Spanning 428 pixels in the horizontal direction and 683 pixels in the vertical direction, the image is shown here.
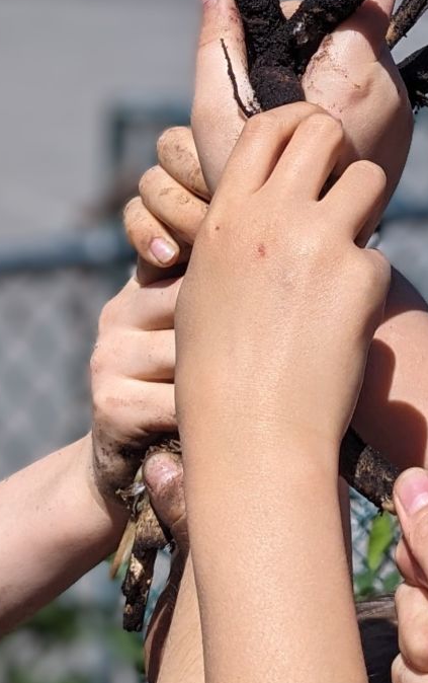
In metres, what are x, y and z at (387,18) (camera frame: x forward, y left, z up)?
(1.16, -0.11, 0.20)

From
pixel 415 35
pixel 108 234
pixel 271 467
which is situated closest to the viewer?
pixel 271 467

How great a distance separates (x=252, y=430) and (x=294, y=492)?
0.04 meters

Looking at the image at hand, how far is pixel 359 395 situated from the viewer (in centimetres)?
119

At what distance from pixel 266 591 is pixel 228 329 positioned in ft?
0.48

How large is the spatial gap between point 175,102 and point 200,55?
3.40m

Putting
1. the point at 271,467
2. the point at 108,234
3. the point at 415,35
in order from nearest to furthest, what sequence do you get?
the point at 271,467, the point at 415,35, the point at 108,234

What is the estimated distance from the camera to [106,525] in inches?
53.1

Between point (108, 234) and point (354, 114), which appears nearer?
point (354, 114)

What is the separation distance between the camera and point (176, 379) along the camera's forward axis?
3.60 feet

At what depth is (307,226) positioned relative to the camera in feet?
3.40

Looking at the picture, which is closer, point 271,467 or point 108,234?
point 271,467

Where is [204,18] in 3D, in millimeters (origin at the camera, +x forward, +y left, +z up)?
(1163, 6, 204)

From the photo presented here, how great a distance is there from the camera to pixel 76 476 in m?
1.37

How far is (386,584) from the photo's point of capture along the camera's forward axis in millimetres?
1483

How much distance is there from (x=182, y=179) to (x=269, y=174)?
153 millimetres

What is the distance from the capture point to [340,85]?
1.14 meters

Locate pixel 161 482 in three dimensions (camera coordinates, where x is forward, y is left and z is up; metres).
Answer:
(1.22, 0.03, -0.09)

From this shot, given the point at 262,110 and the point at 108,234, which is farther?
the point at 108,234

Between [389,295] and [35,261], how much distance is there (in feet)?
6.69

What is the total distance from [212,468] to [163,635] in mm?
275

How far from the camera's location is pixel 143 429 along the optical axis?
4.15 feet

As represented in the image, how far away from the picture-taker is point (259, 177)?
3.48ft
